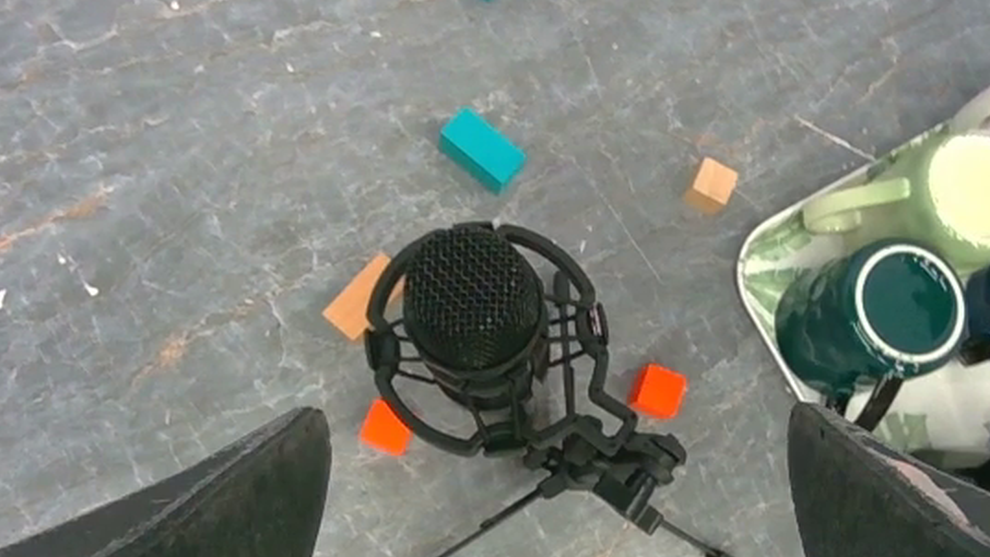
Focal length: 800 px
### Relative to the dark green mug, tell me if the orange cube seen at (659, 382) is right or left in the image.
Left

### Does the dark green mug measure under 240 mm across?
Yep

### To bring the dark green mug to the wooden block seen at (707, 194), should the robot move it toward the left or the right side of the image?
Left

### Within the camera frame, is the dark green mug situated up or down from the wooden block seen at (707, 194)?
Down

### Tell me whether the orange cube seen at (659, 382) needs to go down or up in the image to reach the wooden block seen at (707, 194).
Up

